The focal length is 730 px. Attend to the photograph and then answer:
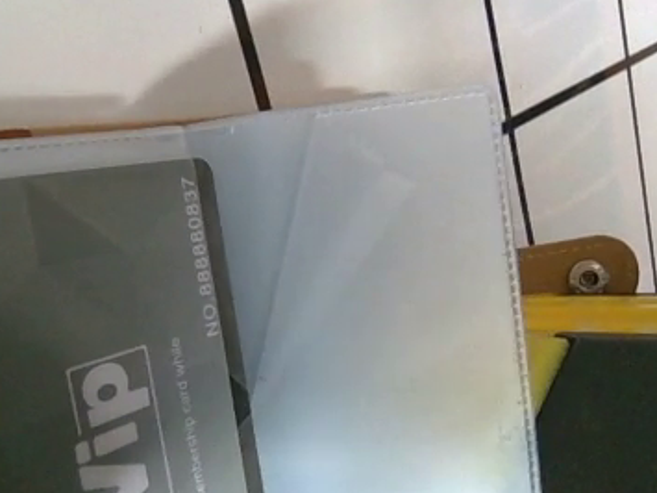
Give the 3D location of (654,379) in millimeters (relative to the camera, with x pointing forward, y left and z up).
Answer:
(130, -56, -23)

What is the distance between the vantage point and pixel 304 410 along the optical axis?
0.128 m

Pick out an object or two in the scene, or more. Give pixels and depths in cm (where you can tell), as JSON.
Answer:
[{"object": "clear sleeves", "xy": [384, 353]}, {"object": "dark VIP card", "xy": [97, 482], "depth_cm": 10.2}]

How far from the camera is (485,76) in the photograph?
222mm

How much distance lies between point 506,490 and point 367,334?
0.119ft

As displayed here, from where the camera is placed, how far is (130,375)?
108 mm

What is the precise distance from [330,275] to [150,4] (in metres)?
0.059

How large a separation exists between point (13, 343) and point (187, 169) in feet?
0.137

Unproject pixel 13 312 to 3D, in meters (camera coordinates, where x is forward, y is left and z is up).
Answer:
(0.094, 0.042, -0.009)

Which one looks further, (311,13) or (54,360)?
(311,13)

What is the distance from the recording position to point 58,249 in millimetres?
101

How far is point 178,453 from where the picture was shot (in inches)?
4.50

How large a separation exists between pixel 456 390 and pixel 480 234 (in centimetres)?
2.7

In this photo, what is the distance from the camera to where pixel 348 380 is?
0.127m

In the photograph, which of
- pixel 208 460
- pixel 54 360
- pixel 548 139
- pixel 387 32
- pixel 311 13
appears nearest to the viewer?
pixel 54 360

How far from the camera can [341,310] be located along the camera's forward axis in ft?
0.416

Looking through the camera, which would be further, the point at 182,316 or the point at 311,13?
the point at 311,13

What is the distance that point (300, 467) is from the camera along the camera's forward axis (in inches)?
5.07
